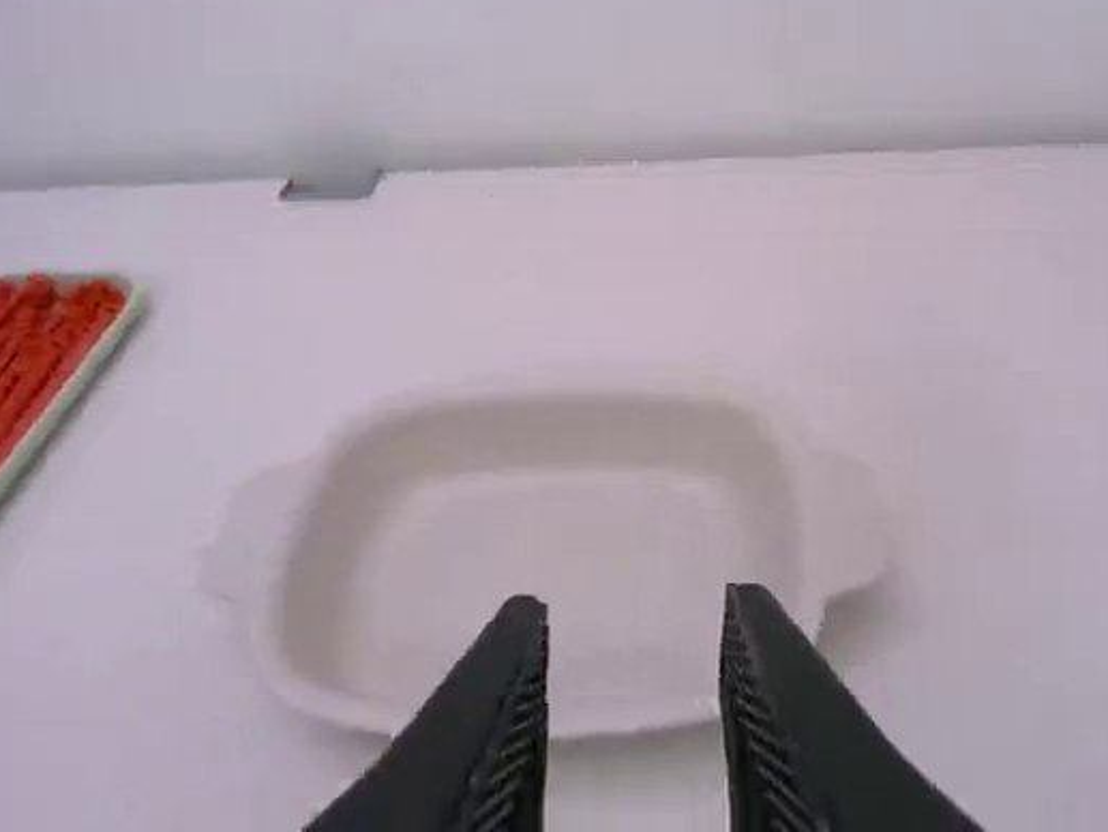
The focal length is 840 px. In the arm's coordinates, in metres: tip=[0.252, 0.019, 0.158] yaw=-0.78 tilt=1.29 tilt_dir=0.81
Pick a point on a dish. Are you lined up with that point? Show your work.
Dish: at (554, 421)
Spot straight below the gripper: below the picture
Offset right in the picture ≈ -0.048 m
Offset up in the picture ≈ 0.195 m
Picture right, in the arm's axes = (cos(yaw), sin(yaw)) = (cos(-0.78), sin(-0.78)) = (0.711, -0.703)
Picture up, in the arm's axes = (-sin(yaw), cos(yaw)) = (0.703, 0.711)
Move = offset right × picture right + offset up × picture up = -0.048 × (0.711, -0.703) + 0.195 × (0.703, 0.711) = (0.103, 0.172) m
New position = tip + move = (0.252, 0.019) + (0.103, 0.172) = (0.355, 0.191) m
Distance to move = √(0.103² + 0.172²) = 0.200 m
Lined up (within 0.02 m)? 0.200 ≥ 0.02, so no
